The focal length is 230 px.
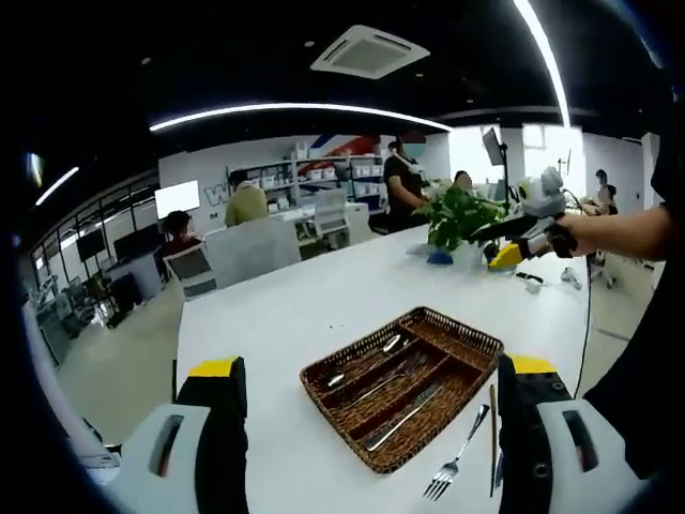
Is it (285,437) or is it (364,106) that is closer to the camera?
(285,437)

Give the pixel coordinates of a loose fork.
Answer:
(454, 472)

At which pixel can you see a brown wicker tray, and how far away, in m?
(398, 457), 0.219 m

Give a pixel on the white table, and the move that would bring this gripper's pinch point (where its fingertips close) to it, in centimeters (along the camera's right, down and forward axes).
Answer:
(278,311), offset (-27.9, 10.3, 57.0)

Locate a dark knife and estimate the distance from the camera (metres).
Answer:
(492, 437), 0.240 metres

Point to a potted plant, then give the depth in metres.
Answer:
(461, 208), 0.741 metres

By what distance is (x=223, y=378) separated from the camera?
77 millimetres

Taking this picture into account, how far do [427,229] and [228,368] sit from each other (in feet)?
4.976

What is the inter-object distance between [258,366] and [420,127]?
256.79 inches

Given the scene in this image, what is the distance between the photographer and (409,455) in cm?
23.5

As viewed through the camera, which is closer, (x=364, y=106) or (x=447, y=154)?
(x=364, y=106)

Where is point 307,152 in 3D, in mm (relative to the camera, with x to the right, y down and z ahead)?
(-1303, -2550, 4614)

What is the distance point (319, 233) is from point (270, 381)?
8.056 feet

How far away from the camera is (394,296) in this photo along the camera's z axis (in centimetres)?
72.5

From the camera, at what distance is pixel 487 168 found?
4.377m

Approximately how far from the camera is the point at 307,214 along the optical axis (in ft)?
9.179

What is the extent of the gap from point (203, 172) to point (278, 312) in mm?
4784

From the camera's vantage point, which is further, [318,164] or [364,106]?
[318,164]

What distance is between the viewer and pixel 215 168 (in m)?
3.764

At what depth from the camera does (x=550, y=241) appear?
25.0 cm

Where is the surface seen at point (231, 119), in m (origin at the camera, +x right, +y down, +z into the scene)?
(-2.525, -2.746, 3.080)

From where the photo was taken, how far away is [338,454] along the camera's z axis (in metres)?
0.260
